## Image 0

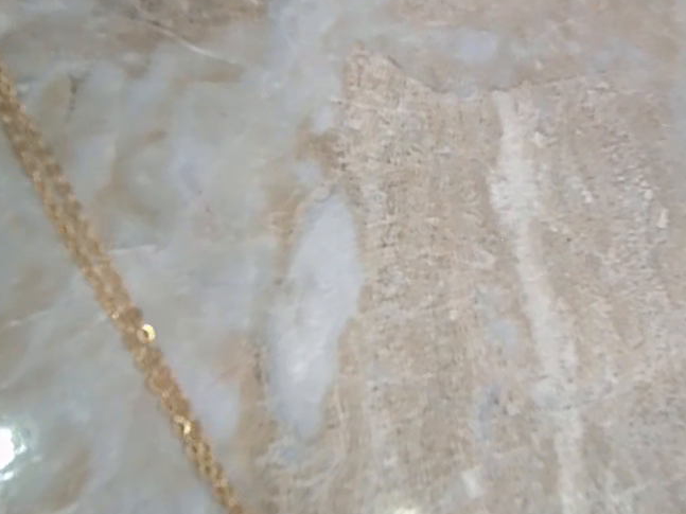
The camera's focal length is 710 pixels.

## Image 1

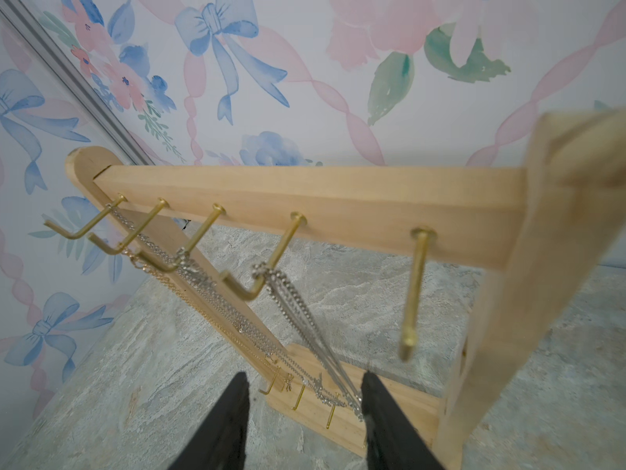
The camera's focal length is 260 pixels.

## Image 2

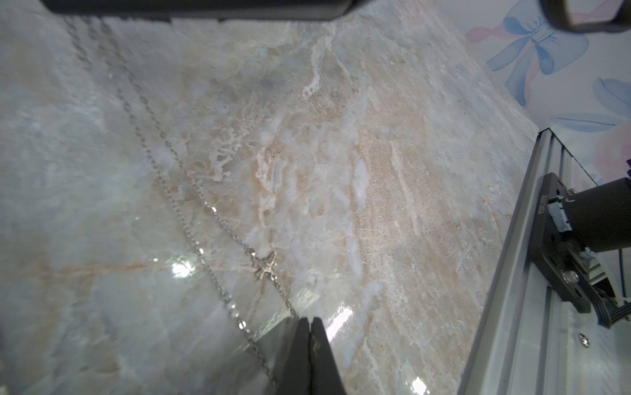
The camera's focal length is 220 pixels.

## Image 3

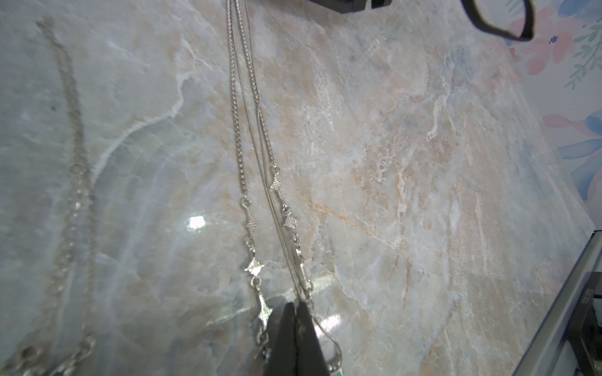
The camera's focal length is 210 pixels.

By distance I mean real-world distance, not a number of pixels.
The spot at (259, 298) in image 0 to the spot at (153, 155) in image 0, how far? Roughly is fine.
around 27 mm
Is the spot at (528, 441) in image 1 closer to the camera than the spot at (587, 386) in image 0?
no
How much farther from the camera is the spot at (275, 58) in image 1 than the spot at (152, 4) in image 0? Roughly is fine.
235 mm
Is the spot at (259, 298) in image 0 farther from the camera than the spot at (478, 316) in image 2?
no
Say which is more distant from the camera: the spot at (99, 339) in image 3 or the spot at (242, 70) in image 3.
the spot at (242, 70) in image 3
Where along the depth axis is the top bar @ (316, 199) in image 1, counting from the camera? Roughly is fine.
around 81 mm
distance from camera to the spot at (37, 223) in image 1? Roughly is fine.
around 521 mm
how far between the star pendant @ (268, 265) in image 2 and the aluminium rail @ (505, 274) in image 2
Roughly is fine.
around 205 mm
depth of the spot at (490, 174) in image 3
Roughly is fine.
around 249 mm
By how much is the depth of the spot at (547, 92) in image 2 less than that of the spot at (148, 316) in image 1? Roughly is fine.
150 mm
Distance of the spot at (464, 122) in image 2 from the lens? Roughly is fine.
around 272 mm
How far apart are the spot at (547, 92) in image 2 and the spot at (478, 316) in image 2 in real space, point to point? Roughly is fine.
around 511 mm
